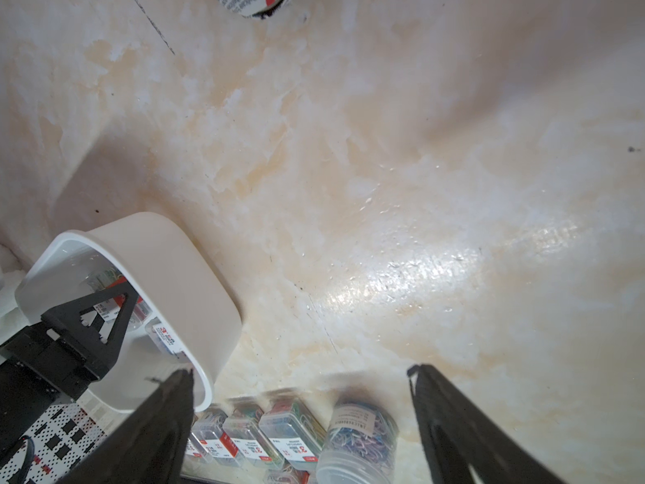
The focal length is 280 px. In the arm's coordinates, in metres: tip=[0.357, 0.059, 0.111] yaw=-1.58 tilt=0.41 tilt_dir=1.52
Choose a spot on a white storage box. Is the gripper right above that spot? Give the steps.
White storage box: pixel (143, 244)
Where the gripper would land: (365, 249)
Error right in the image ≈ -0.155 m
Error up in the image ≈ -0.008 m
Image right, in the arm's axes = (cos(yaw), sin(yaw)) = (cos(-1.58), sin(-1.58)) = (-0.009, -1.000)
Image up, in the arm's axes = (-sin(yaw), cos(yaw)) = (1.000, -0.009)
Move = error right × image right + error up × image up = -0.155 × (-0.009, -1.000) + (-0.008) × (1.000, -0.009) = (-0.007, 0.155) m
Goal = tip + move = (0.357, 0.059) + (-0.007, 0.155) = (0.350, 0.214) m
Length of the move = √((-0.007)² + 0.155²) = 0.155 m
Lined up (within 0.02 m)? 0.155 ≥ 0.02, so no
